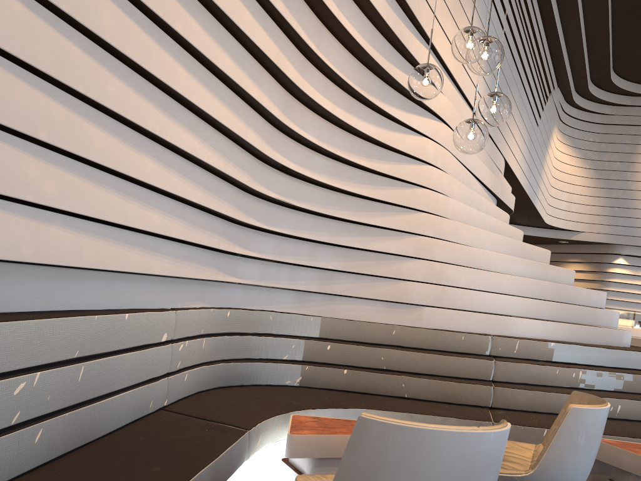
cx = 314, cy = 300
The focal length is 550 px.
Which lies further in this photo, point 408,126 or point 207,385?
point 408,126

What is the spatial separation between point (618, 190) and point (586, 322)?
698cm

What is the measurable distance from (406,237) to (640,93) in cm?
918

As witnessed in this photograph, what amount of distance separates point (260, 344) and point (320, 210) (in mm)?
1026

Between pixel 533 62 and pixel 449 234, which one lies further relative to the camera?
pixel 533 62

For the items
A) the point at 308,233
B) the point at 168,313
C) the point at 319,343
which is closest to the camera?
the point at 168,313

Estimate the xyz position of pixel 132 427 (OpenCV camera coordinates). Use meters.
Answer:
(-0.84, 0.59, 2.55)

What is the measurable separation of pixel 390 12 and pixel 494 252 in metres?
2.29

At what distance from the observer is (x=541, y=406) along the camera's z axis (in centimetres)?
420

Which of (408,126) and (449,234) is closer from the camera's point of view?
(408,126)

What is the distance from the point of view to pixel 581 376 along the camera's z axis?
14.8 ft

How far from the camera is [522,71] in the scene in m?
6.72

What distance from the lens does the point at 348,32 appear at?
9.94 ft

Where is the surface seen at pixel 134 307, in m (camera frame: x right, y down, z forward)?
(-0.85, 0.04, 2.60)

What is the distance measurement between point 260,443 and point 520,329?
8.98 feet

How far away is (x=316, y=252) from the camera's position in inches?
156

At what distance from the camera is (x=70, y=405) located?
2054 millimetres

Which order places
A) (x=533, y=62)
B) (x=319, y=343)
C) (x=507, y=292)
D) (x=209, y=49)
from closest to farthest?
(x=209, y=49) < (x=319, y=343) < (x=507, y=292) < (x=533, y=62)

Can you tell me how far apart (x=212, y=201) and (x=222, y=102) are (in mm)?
502

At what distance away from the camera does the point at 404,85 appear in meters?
3.70

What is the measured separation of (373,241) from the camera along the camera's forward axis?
4.11 m

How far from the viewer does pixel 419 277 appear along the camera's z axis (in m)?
4.31

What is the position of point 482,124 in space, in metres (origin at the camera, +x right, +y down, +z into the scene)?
(0.80, -0.83, 2.61)
